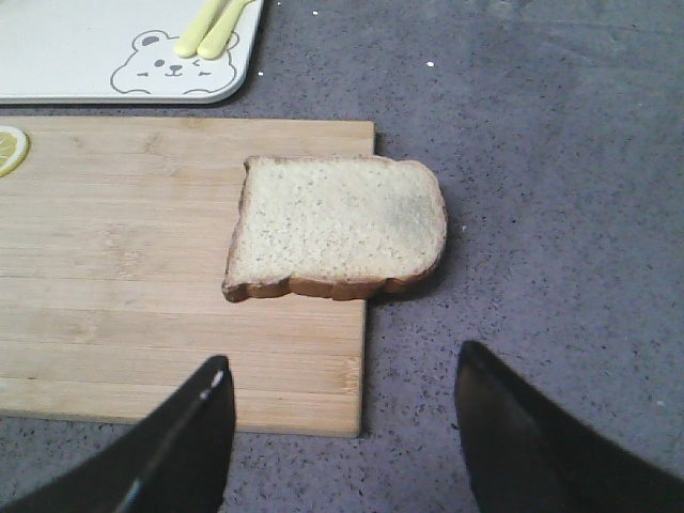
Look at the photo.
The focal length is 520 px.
**Using depth, how far is the surface at (280, 372) from the surface at (357, 18)?
A: 37.1 cm
B: 99.6 cm
C: 60.7 cm**
A: 37.1 cm

**How far would I have to move to get from the surface at (35, 235) to the surface at (400, 322) in a straight line?
A: 25.8 cm
B: 46.2 cm
C: 83.0 cm
D: 149.0 cm**
A: 25.8 cm

**Based on this photo, what's the distance between the surface at (359, 95) and the surface at (105, 161)?
A: 37.2 cm
B: 21.4 cm
C: 64.6 cm**
B: 21.4 cm

**Let me know the depth of the surface at (105, 161).
A: 22.0 cm
B: 40.5 cm
C: 74.5 cm
D: 137.2 cm**
B: 40.5 cm

